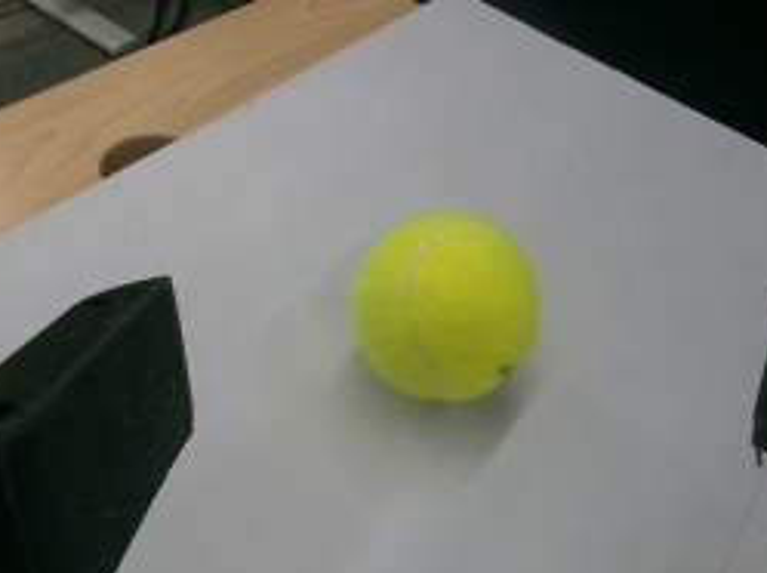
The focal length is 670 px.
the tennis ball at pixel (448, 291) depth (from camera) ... 21 centimetres
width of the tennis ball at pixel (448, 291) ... 6 centimetres
